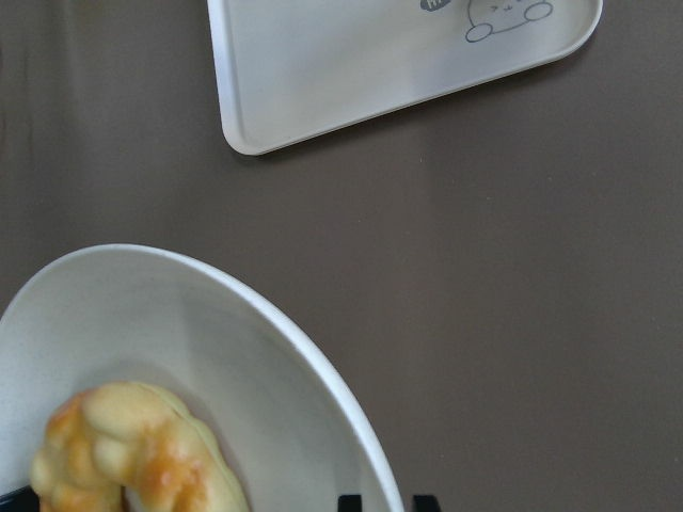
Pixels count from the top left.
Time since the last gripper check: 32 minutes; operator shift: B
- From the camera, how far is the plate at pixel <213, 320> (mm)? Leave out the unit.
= 187
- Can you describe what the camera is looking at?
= A white bowl holding a golden-brown, bread-like ring sits at the lower left on a plain brownish-grey surface. A white tray with a cute cartoon drawing lies near the top, and dark gripper tips show at the bottom edge.
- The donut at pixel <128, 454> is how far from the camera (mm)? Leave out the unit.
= 184
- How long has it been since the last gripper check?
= 32 minutes
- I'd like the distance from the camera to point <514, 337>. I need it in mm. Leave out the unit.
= 337
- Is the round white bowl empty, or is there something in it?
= The bowl has a bread-like item in it.
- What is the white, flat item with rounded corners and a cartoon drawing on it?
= A white tray
